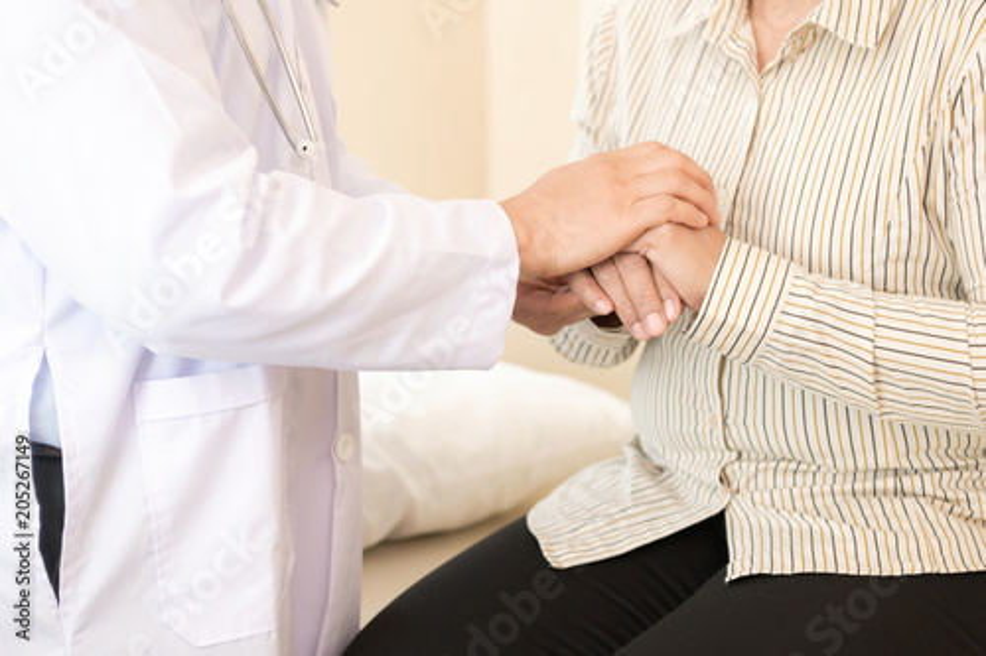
Prompt: The white cushion seen at (x=476, y=444) and the lab coat pocket seen at (x=215, y=499): distance?
A: 0.66 metres B: 0.38 metres
Response: A

Prompt: Please tell me how long the lab coat pocket is.
A: 0.20 metres B: 0.45 metres
Response: A

Prompt: Report the depth value at the white cushion.
A: 1.92 metres B: 1.06 metres C: 6.35 metres D: 3.49 metres
Response: A

